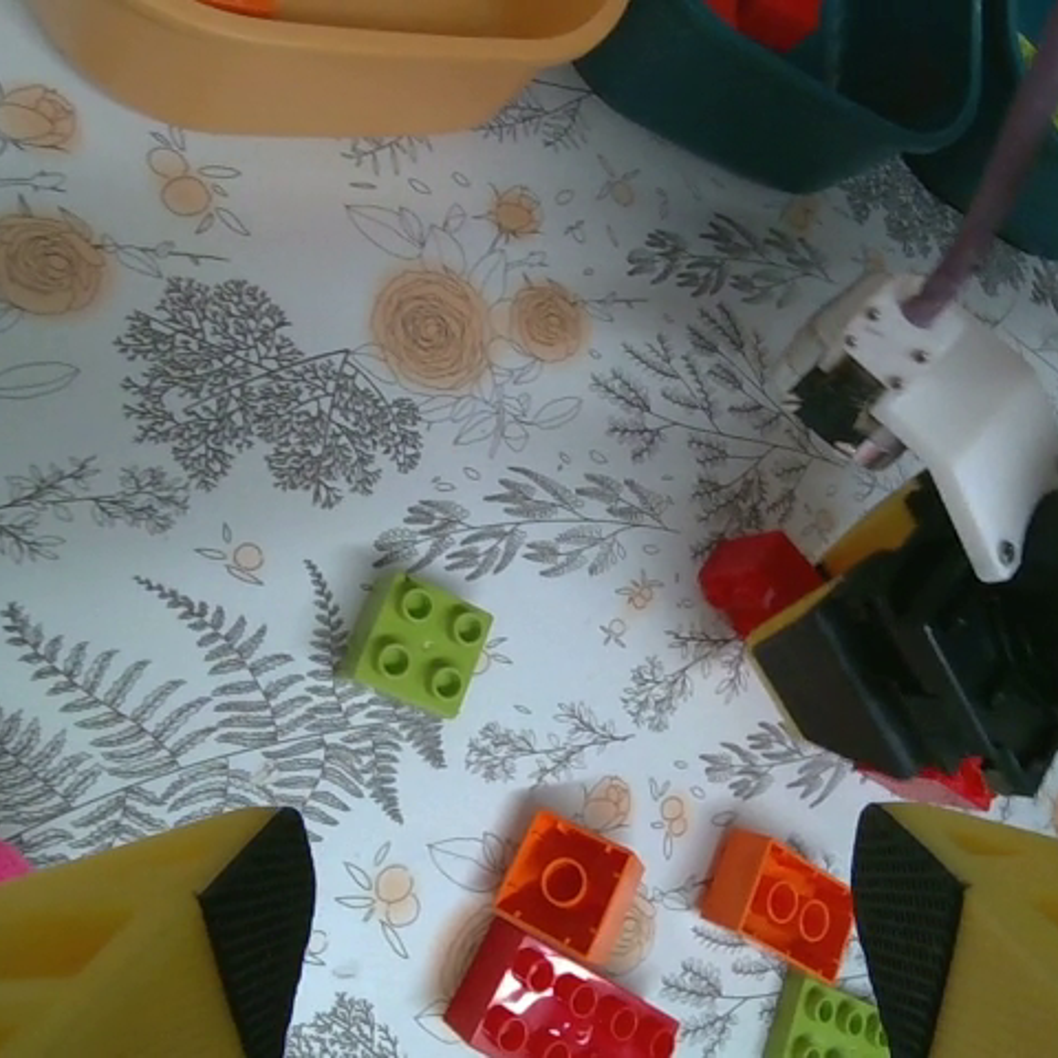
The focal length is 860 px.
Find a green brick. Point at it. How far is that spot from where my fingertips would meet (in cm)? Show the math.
Where the fingertips would meet: pixel (581, 844), depth ≈ 9.4 cm
Green brick: pixel (417, 640), depth ≈ 23.3 cm
Forward = object depth − fingertip depth = 23.3 − 9.4 = 13.9 cm
Right of the fingertips ≈ -4.2 cm
Down from the fingertips ≈ -0.5 cm
Total distance = √(forward² + right² + down²) = √(13.9² + (-4.2)² + (-0.5)²) = 14.5 cm
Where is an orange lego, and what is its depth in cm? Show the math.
Position in the image: (765, 893)
Edge pixels: (715, 865), (848, 938)
Apparent span = √((848 − 715)² + (938 − 865)²) = 152 px
True span ≈ 5.3 cm
Depth = focal length × true span / apparent span = 860 × 5.3 / 152 = 30.0 cm
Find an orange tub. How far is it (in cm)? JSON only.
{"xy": [325, 67], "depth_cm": 20.6}
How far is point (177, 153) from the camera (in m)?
0.238
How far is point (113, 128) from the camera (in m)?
0.230
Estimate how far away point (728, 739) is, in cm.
30.5
